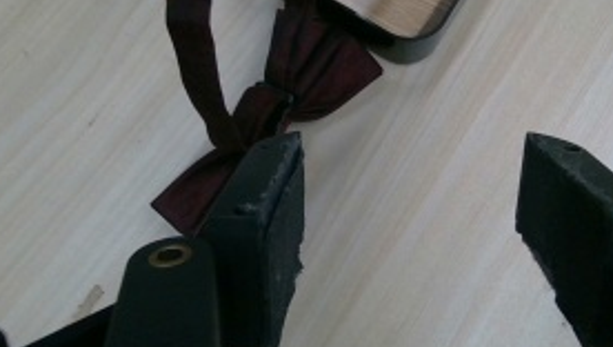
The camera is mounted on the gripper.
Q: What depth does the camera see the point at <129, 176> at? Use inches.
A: 9.5 in
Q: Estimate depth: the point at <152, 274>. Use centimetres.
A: 6.8 cm
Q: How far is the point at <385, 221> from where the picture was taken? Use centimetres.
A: 22.5 cm
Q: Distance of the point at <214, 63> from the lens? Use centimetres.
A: 15.0 cm
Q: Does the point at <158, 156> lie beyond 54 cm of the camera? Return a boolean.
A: false
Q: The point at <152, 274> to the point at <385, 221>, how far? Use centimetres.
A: 16.7 cm
